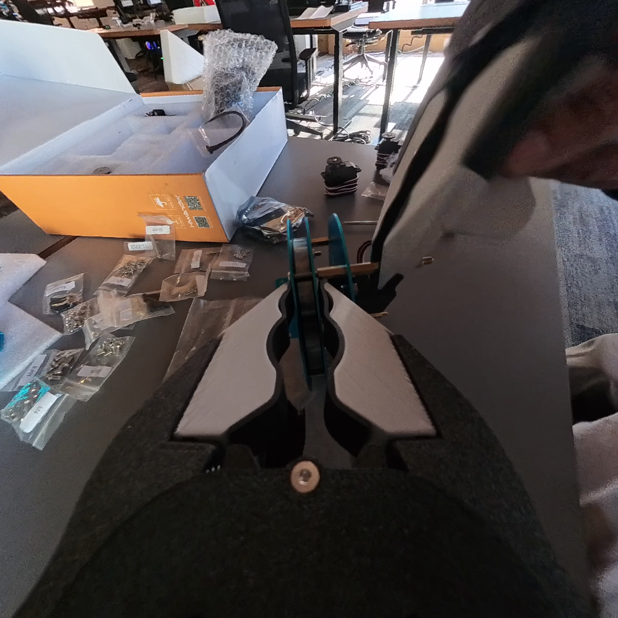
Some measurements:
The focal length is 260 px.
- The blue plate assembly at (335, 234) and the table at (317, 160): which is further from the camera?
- The table.
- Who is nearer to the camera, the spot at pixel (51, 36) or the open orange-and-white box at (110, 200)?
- The open orange-and-white box at (110, 200).
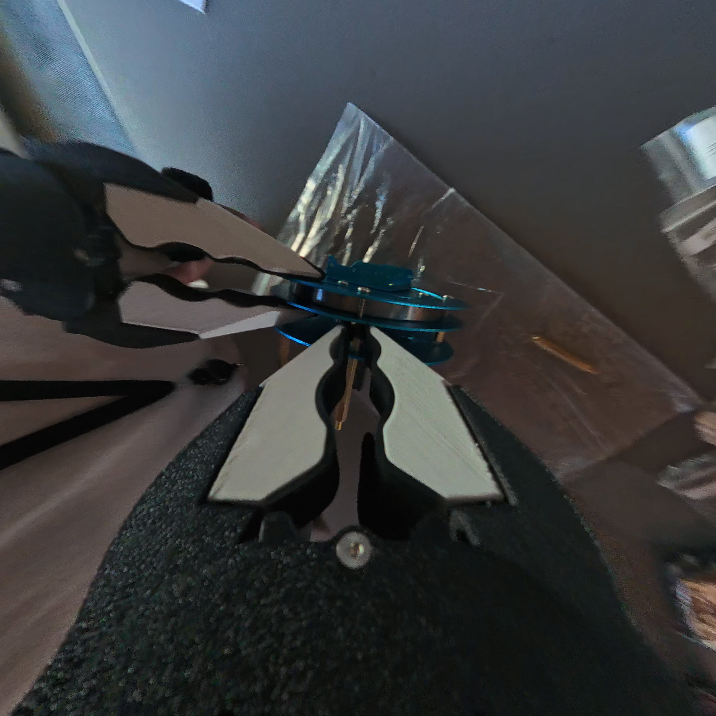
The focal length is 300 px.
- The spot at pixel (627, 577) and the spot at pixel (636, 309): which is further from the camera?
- The spot at pixel (627, 577).
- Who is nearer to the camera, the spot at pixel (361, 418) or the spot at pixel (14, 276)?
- The spot at pixel (14, 276).
